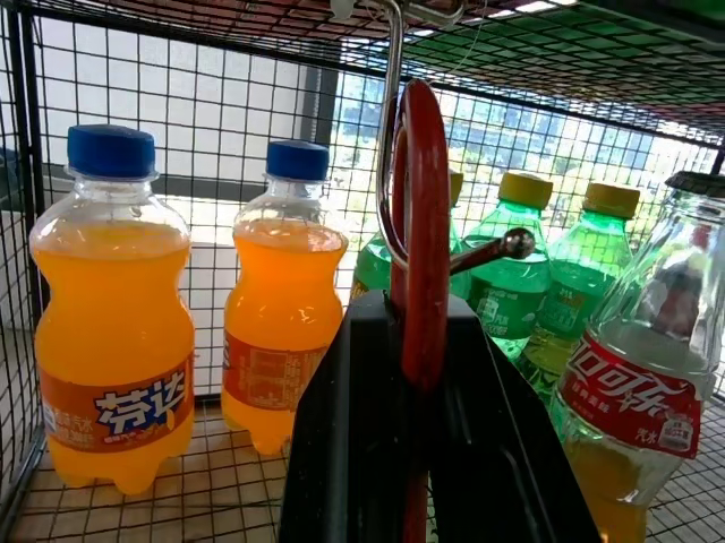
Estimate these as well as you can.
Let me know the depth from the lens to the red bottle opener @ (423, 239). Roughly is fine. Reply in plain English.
The depth of the red bottle opener @ (423, 239) is 59 mm.
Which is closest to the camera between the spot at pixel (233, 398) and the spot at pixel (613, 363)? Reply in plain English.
In this photo, of the spot at pixel (233, 398) and the spot at pixel (613, 363), the one closer to the camera is the spot at pixel (613, 363).
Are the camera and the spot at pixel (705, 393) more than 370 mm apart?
no
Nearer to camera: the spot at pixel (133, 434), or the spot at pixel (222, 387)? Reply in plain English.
Looking at the spot at pixel (133, 434) and the spot at pixel (222, 387), what sits nearer the lens is the spot at pixel (133, 434).
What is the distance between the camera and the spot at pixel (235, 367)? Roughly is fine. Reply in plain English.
Seen from the camera, the spot at pixel (235, 367) lies at a depth of 254 mm.
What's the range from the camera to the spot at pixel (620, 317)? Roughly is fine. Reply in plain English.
Seen from the camera, the spot at pixel (620, 317) lies at a depth of 189 mm.
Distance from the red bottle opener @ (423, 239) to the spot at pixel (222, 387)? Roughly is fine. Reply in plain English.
Measured in 3D, the distance from the spot at pixel (222, 387) to the red bottle opener @ (423, 239) is 245 mm.
